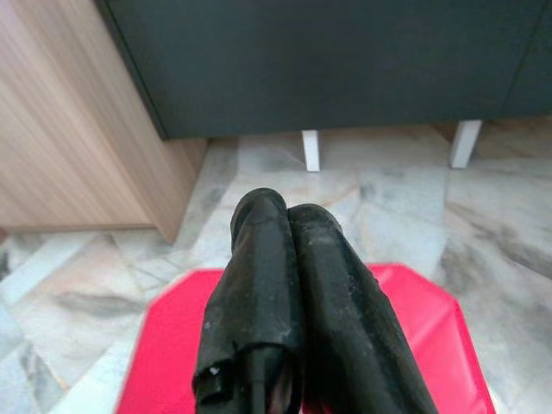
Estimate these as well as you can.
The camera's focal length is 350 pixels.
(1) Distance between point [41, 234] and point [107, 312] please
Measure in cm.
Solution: 40.7 cm.
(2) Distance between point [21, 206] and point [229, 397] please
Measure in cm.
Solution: 103.0 cm.
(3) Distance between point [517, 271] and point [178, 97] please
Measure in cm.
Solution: 83.6 cm.
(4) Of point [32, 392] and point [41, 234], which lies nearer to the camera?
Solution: Point [32, 392].
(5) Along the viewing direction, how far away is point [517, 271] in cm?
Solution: 74.1 cm.
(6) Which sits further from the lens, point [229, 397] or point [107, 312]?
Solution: Point [107, 312].
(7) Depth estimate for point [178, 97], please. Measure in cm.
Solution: 78.8 cm.
